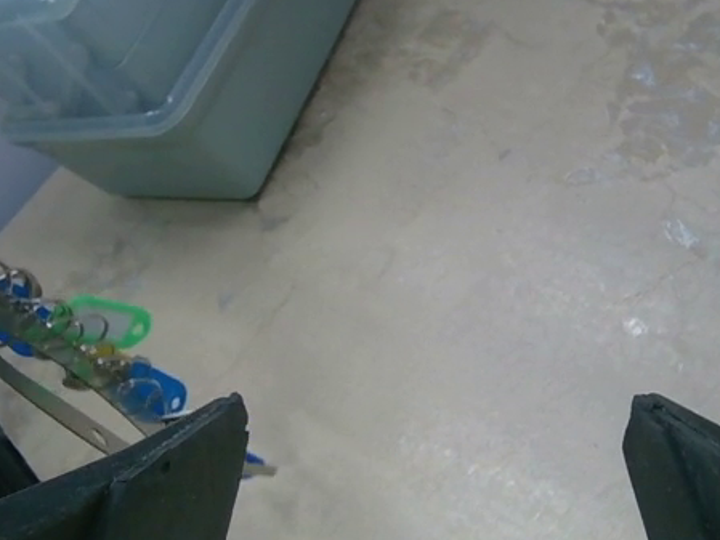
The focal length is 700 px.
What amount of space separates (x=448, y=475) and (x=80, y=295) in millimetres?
390

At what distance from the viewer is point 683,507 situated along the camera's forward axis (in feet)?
0.356

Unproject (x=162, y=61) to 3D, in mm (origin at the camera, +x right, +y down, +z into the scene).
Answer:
(-133, -143, 490)

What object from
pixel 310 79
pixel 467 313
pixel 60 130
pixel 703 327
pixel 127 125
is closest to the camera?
pixel 703 327

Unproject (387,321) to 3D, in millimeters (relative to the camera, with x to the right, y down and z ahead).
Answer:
(19, 33, 457)

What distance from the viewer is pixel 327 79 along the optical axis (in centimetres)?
62.1

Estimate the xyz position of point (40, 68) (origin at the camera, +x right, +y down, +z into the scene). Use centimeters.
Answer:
(-21.3, -13.6, 49.2)

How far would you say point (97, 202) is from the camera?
2.283 ft

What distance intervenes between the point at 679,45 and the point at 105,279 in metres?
0.497

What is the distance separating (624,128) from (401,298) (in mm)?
185

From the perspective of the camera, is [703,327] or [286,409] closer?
[703,327]

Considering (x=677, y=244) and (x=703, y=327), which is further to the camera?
(x=677, y=244)

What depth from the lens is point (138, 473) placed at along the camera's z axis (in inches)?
3.90

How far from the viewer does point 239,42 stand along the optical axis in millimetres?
523

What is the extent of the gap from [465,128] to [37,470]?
40.5 centimetres

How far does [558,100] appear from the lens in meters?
0.478

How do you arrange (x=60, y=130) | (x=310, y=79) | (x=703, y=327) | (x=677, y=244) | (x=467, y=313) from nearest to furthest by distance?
(x=703, y=327)
(x=677, y=244)
(x=467, y=313)
(x=60, y=130)
(x=310, y=79)

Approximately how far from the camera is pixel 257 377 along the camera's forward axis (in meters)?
0.487

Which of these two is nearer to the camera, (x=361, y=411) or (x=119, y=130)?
(x=361, y=411)

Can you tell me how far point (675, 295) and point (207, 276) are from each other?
0.353 m

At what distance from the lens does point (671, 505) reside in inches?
4.52

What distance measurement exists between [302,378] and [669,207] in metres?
0.257

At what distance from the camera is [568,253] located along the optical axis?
0.414m
